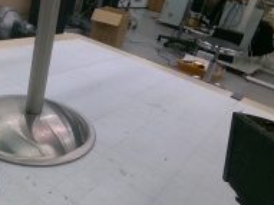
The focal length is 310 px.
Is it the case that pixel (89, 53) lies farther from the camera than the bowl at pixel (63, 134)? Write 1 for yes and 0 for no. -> 1
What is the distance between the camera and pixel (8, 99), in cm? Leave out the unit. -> 36.0
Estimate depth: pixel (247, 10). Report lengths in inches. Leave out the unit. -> 144.3
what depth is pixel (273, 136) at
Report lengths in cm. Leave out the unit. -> 8.8
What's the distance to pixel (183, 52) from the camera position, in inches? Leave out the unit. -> 145.3
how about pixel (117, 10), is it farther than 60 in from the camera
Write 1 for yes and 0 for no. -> 1
